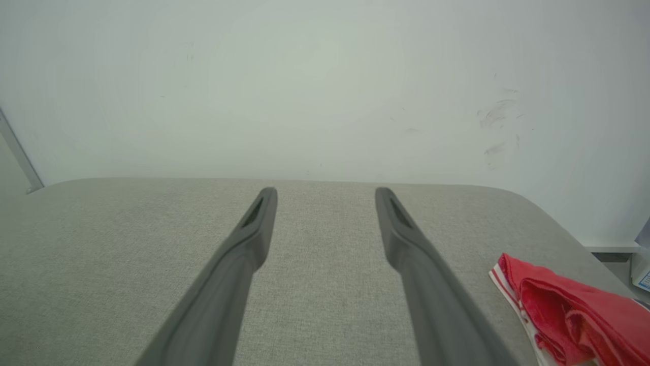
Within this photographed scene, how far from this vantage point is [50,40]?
0.623 meters

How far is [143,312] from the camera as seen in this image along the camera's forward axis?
25.2 cm

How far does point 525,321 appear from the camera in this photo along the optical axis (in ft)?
0.773

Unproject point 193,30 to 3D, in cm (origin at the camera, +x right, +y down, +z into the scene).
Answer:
(-30.8, -35.2, 57.5)

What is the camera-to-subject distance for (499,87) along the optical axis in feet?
1.816

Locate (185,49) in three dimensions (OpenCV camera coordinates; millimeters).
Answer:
(-337, -318, 595)

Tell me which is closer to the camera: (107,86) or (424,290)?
(424,290)

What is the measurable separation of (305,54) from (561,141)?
656 mm

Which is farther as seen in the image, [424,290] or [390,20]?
[390,20]

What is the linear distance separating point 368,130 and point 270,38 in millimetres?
315

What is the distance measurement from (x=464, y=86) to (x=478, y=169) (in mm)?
217

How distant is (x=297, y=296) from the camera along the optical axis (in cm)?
26.7

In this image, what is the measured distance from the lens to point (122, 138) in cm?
72.6

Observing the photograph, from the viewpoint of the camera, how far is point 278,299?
0.867 feet

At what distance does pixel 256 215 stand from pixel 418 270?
0.187 feet

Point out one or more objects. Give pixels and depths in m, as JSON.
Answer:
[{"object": "garment", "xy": [574, 312], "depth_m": 0.189}]

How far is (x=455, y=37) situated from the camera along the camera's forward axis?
523mm

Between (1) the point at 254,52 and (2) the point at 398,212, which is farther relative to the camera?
(1) the point at 254,52
